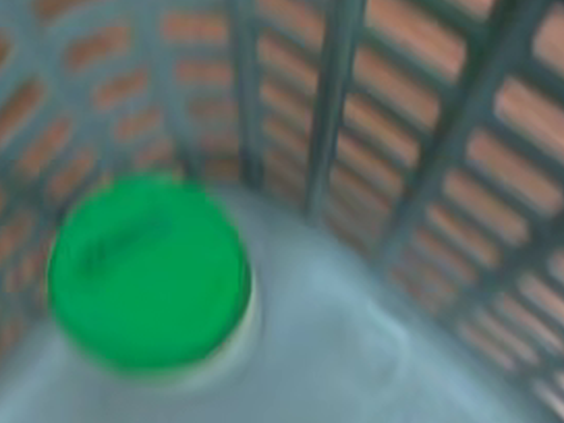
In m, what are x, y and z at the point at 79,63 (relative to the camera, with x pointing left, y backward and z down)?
(0.061, -0.203, -0.044)

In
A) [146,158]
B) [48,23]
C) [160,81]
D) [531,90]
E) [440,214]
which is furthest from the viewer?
[146,158]

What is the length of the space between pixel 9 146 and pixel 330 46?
0.104m

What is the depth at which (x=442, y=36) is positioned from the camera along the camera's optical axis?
0.144m

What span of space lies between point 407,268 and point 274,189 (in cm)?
6.7

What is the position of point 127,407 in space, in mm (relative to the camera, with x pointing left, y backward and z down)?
(67, -283, 85)

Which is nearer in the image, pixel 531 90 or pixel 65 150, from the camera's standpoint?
pixel 531 90

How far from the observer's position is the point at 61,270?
216 millimetres

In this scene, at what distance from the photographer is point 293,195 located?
282 mm

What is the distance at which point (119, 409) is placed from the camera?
283mm

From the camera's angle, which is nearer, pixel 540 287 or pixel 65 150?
pixel 540 287

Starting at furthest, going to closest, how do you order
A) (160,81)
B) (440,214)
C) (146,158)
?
(146,158) → (160,81) → (440,214)

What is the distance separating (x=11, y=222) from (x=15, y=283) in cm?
3.5

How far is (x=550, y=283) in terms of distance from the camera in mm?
189

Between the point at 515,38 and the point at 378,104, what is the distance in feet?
0.179

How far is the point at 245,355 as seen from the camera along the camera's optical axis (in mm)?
287

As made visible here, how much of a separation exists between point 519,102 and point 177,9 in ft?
0.325

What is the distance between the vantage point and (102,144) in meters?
0.242

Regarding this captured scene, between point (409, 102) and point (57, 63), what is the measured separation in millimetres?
102

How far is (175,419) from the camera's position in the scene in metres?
0.281

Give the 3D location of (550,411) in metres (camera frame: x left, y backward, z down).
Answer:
(-0.102, -0.257, 0.077)

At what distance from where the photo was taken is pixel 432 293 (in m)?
0.257

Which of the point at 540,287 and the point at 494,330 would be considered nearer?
the point at 540,287
